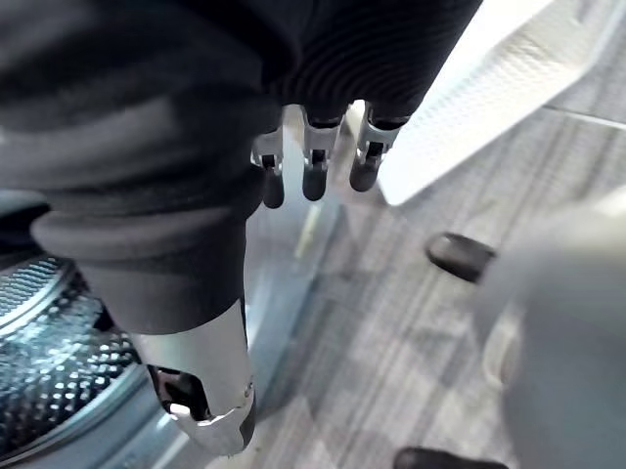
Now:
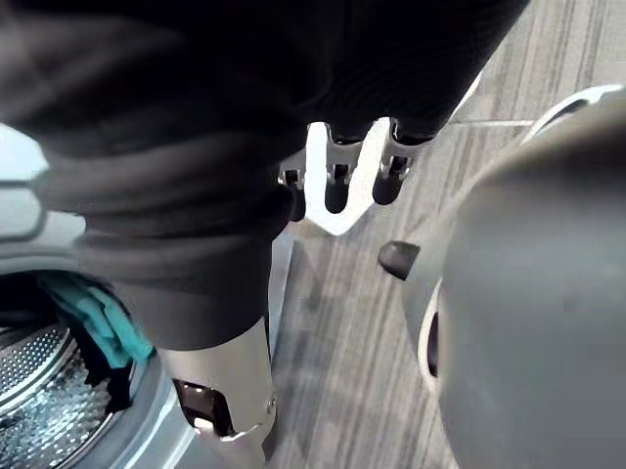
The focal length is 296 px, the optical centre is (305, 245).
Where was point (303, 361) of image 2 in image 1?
[326, 328]
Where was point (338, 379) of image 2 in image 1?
[363, 351]
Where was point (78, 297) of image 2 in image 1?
hidden
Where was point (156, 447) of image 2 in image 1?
hidden
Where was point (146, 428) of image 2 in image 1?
hidden
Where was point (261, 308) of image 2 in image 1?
on the gripper
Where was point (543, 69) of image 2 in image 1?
out of view
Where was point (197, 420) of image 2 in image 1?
on the gripper
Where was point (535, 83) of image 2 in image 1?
out of view
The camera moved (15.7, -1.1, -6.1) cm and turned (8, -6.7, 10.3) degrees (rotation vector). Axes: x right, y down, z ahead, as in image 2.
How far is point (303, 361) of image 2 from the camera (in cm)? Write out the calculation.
In image 1: (326, 328)
Lens distortion: small
Corrected for the turn = (326, 328) rotated by (-8, 6.7, -10.3) degrees = (383, 368)
Shift in x = 383 - 303 = 80 px
Pixels from centre = 383 - 305 = 78 px
Depth = (focal length * move right - pixels from centre * move ahead) / shift = (296 * 15.7 - 78 * (-6.1)) / 80 = (4647.2 - (-475.8)) / 80 = 5123 / 80 = 64.0 cm
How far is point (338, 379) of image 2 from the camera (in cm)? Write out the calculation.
In image 1: (363, 351)
Lens distortion: small
Corrected for the turn = (363, 351) rotated by (-8, 6.7, -10.3) degrees = (429, 388)
Shift in x = 429 - 338 = 91 px
Pixels from centre = 429 - 305 = 124 px
Depth = (focal length * move right - pixels from centre * move ahead) / shift = (296 * 15.7 - 124 * (-6.1)) / 91 = (4647.2 - (-756.4)) / 91 = 5403.6 / 91 = 59.4 cm
